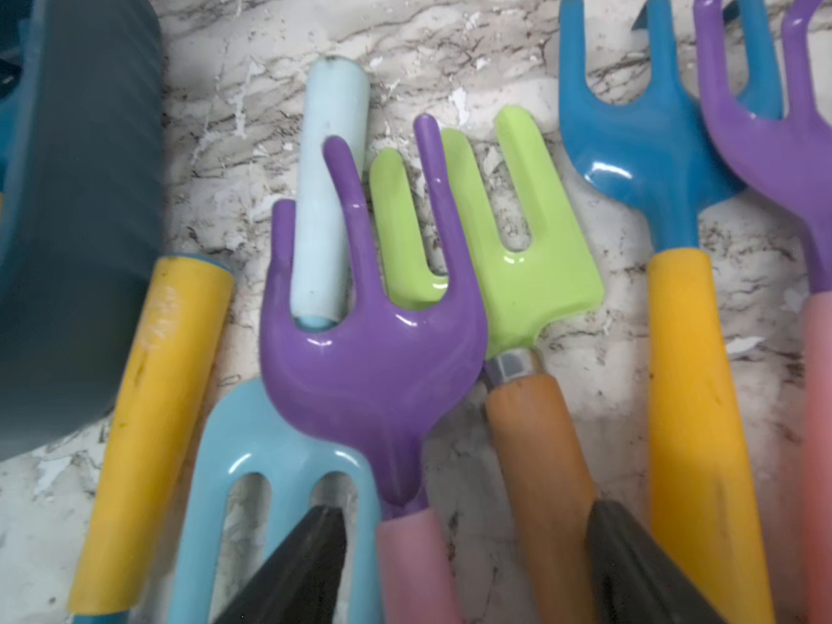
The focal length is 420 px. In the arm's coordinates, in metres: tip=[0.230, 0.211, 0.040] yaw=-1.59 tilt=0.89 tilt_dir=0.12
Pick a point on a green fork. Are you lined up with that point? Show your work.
Green fork: pixel (539, 286)
Spot straight below the gripper: (474, 523)
Offset right in the picture ≈ 0.024 m
Offset up in the picture ≈ 0.065 m
Picture right, in the arm's axes = (cos(yaw), sin(yaw)) = (cos(-1.59), sin(-1.59)) = (-0.019, -1.000)
Picture up, in the arm's axes = (-sin(yaw), cos(yaw)) = (1.000, -0.019)
Move = offset right × picture right + offset up × picture up = 0.024 × (-0.019, -1.000) + 0.065 × (1.000, -0.019) = (0.065, -0.025) m
Target = tip + move = (0.230, 0.211) + (0.065, -0.025) = (0.295, 0.186) m
Length of the move = √(0.065² + (-0.025)²) = 0.070 m
Lined up (within 0.02 m)? 0.070 ≥ 0.02, so no
